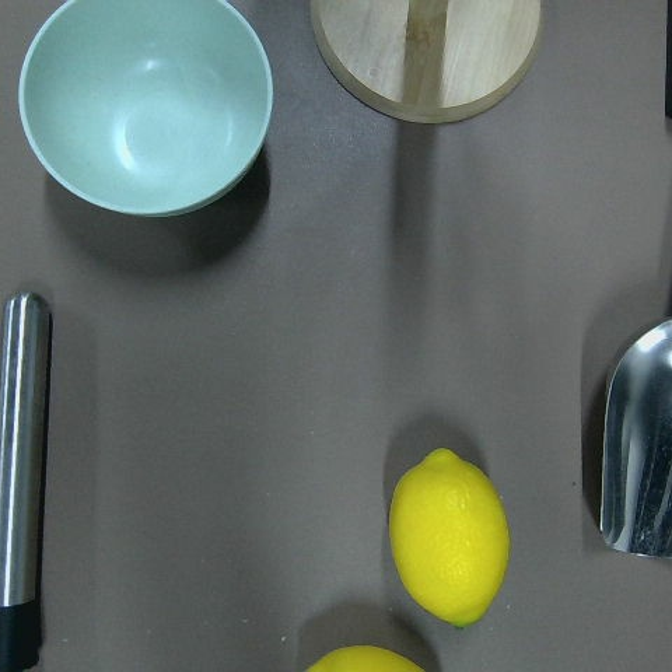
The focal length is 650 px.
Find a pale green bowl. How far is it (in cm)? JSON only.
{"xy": [144, 94], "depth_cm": 39.5}
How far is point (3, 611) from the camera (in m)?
0.346
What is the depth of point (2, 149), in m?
0.396
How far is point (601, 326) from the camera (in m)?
0.408
